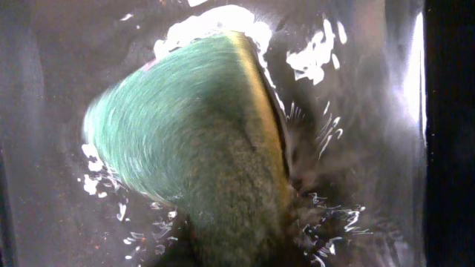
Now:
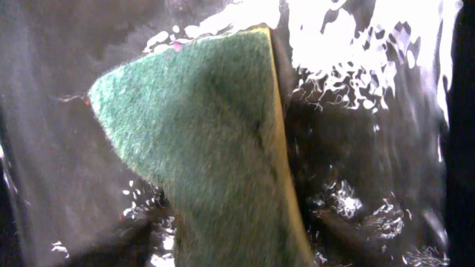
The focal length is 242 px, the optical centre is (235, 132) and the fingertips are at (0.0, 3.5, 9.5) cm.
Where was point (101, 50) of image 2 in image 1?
[100, 74]
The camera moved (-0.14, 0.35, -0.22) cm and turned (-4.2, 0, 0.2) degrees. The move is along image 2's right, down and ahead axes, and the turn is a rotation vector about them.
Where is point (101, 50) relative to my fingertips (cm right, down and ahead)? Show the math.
Match in image 1: (100, 74)
Lens distortion: small
Without the rotation = (100, 74) rotated by (4.2, 0, -0.2) degrees = (97, 55)
Parallax in y = 55 - 50 = 5 px, too small to triangulate
Estimated depth ≈ 9.4 cm
Right of the camera = (x - centre x) * depth / focal length = (101 - 235) * 9.4 / 242 = -5.2 cm
Down from the camera = (y - centre y) * depth / focal length = (50 - 132) * 9.4 / 242 = -3.2 cm
Offset = (right, down, depth) - fingertips = (-5.2, -3.2, 9.4) - (0.0, 3.5, 9.5) = (-5.2, -6.7, -0.1) cm
Between the fingers? no
